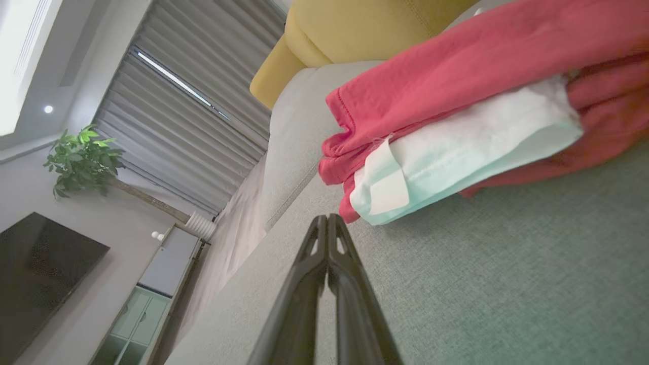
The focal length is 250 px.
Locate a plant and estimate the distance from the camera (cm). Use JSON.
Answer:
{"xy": [83, 159], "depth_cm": 257.3}

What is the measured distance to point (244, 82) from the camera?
10.811ft

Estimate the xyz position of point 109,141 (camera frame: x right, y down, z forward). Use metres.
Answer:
(-2.585, -0.738, 2.917)

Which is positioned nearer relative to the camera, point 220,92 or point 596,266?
point 596,266

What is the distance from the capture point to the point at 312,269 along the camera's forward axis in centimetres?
7.6

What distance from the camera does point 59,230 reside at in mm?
2183

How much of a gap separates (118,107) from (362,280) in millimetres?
4310

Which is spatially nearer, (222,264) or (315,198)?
(315,198)

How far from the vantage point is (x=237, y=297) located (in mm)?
376

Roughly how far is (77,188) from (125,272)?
1.186m

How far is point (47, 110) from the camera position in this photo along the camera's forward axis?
8.950 ft

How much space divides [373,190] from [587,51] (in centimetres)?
12.5

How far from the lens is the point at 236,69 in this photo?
10.538 feet

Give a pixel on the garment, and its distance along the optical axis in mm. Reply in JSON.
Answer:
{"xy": [456, 86], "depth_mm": 144}

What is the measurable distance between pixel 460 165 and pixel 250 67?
3.700 m

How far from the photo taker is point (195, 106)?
332.8 centimetres

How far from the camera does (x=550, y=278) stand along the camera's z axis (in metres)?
0.112

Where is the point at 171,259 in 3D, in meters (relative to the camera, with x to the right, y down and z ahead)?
(-1.558, 0.581, 2.501)

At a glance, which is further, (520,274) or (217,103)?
(217,103)
